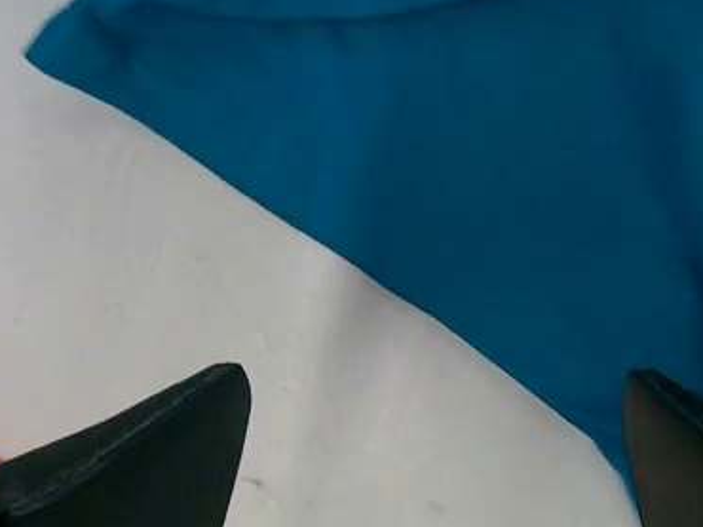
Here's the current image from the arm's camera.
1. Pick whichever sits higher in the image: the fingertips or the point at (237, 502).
the fingertips
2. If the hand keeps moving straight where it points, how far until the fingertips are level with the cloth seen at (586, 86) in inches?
5.6
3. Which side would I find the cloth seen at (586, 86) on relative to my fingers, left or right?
right
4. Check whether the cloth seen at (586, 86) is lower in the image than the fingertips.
no
